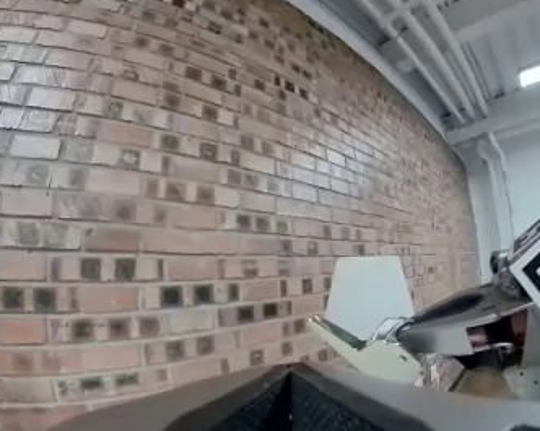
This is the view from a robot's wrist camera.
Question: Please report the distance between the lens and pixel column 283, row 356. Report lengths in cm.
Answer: 62.0

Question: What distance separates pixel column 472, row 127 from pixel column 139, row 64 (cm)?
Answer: 275.6

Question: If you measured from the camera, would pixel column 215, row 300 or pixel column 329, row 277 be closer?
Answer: pixel column 215, row 300

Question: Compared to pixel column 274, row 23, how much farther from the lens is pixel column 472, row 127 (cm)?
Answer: 105.8

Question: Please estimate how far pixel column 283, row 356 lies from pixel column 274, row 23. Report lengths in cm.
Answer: 123.2

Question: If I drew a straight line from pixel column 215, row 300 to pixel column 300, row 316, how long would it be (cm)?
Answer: 27.5

